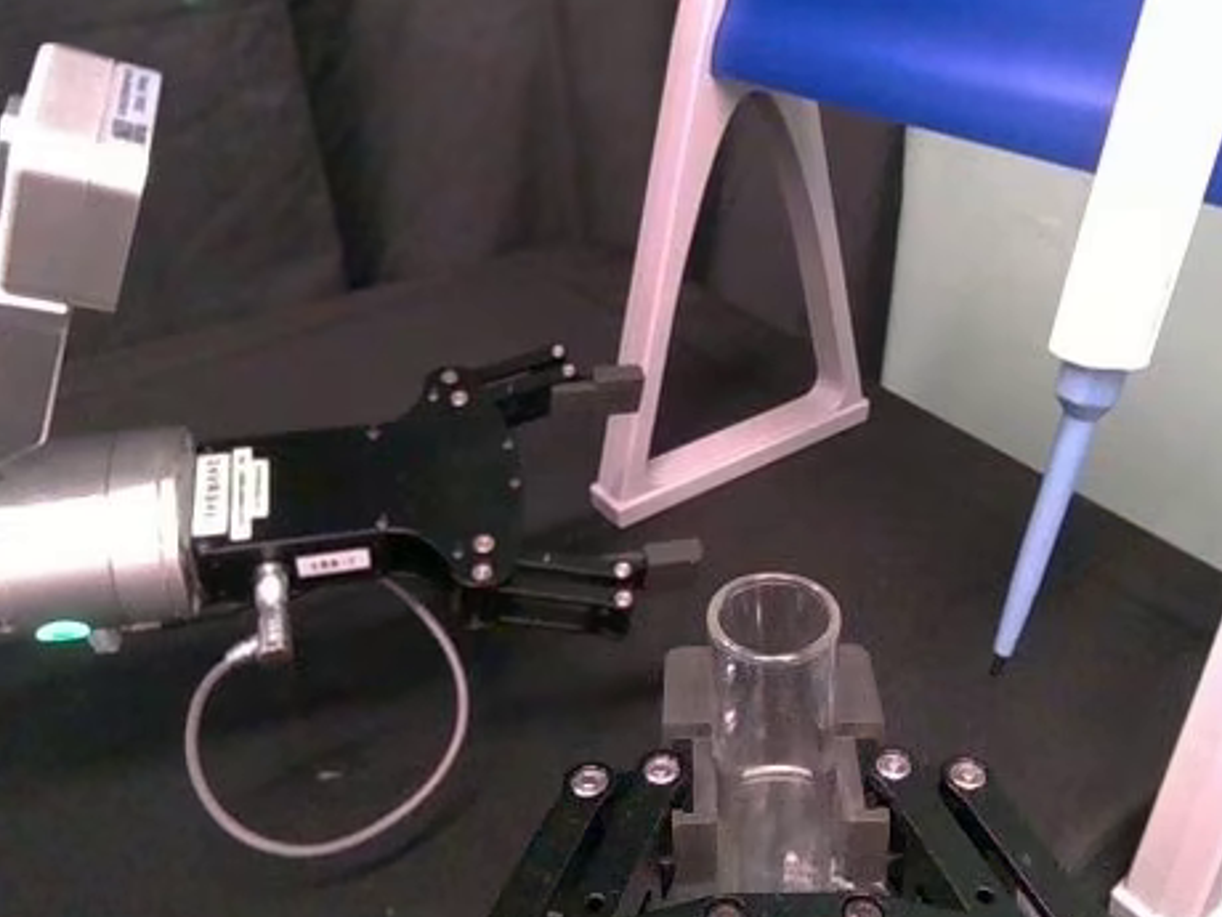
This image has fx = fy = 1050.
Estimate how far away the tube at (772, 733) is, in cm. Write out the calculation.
Real size ≈ 1.6 cm
Edges: (713, 733), (832, 733)
Apparent size = 832 − 713 = 119 px
Depth = focal length × real size / apparent size = 1050 × 1.6 / 119 = 14.1 cm
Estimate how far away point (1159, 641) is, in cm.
42.5
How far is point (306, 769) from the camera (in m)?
0.37
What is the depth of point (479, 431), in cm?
34.5
